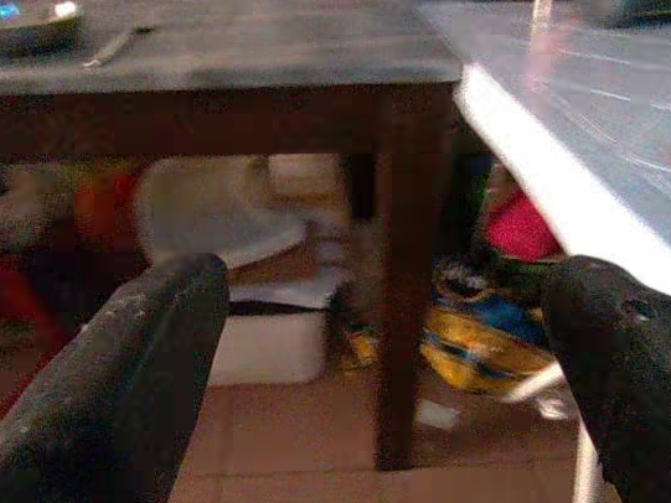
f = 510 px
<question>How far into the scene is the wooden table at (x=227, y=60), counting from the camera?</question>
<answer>43.9 centimeters</answer>
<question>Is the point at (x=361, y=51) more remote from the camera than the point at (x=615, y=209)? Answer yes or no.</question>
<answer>yes</answer>
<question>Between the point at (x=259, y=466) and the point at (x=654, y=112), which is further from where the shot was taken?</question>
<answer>the point at (x=259, y=466)</answer>
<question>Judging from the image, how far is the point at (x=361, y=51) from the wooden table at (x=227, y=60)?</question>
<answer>12.0 centimeters</answer>
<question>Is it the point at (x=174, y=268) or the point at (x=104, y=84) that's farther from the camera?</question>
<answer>the point at (x=104, y=84)</answer>
